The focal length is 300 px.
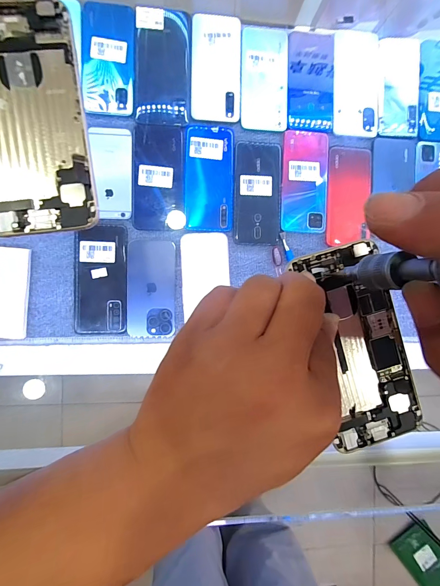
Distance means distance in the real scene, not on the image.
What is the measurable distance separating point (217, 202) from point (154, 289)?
0.546ft

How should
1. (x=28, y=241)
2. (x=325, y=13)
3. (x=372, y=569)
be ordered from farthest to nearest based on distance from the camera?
1. (x=325, y=13)
2. (x=372, y=569)
3. (x=28, y=241)

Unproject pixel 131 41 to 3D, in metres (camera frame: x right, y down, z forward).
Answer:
(-0.131, -0.374, 0.447)

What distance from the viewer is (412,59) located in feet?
1.605

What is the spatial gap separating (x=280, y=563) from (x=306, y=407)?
0.710m

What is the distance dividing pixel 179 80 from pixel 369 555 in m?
1.661

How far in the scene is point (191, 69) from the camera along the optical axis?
18.14 inches

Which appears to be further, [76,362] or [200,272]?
[76,362]

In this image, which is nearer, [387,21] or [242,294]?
[242,294]

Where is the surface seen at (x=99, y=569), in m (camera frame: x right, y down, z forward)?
(-0.054, 0.125, 0.136)

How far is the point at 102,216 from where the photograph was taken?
17.55 inches

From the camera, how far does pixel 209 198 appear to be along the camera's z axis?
463mm

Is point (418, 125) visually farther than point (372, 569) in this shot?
No

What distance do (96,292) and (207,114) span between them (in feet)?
1.050

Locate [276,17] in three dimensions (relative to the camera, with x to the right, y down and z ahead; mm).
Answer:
(90, -436, 475)

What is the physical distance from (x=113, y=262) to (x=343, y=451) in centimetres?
37.7

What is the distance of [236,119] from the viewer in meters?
0.467

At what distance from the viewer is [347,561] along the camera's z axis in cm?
118.0

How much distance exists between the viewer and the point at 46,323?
1.466 feet

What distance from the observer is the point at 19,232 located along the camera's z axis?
18.1cm

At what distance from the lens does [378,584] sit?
117.4cm

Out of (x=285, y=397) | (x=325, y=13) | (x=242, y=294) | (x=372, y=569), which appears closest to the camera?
(x=285, y=397)

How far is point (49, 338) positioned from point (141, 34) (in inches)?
18.63
